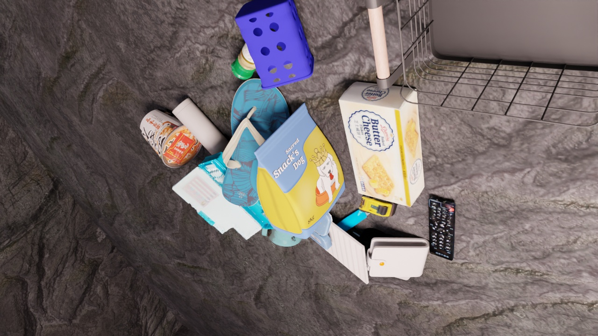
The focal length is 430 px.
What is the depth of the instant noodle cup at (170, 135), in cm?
108.3
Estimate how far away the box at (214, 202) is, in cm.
100.2
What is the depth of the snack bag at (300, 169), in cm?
80.3
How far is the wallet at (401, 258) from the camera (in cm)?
87.4
